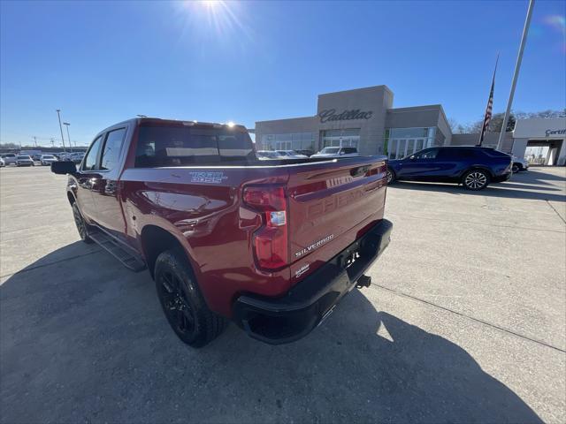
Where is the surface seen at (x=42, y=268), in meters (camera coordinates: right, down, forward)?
(-3.60, 0.85, 3.77)

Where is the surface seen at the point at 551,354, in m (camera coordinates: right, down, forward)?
(2.28, 1.21, 2.15)

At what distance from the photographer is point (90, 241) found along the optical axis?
15.6 feet

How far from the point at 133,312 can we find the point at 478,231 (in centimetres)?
622

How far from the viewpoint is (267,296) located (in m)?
1.52

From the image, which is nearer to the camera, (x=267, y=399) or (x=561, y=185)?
(x=267, y=399)

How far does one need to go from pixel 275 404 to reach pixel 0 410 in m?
1.88

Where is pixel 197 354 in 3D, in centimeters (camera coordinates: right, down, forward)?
(-74, 125, 220)

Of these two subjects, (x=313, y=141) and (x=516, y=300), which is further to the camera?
(x=313, y=141)

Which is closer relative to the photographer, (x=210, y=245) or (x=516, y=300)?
(x=210, y=245)

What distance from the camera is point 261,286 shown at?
151cm

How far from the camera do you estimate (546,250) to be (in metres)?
4.29

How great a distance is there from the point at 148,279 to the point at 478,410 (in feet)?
11.9

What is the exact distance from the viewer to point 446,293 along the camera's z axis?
9.98ft

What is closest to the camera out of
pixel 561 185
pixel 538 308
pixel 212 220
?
pixel 212 220

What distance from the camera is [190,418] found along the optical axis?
1.67 metres

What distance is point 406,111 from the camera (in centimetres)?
2736

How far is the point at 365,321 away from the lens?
8.40ft

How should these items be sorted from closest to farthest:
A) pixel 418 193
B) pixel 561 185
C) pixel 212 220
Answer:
1. pixel 212 220
2. pixel 418 193
3. pixel 561 185

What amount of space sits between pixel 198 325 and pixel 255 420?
2.54ft

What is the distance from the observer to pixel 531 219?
243 inches

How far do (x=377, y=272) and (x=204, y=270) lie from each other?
2606mm

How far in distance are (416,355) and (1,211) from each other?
1079 cm
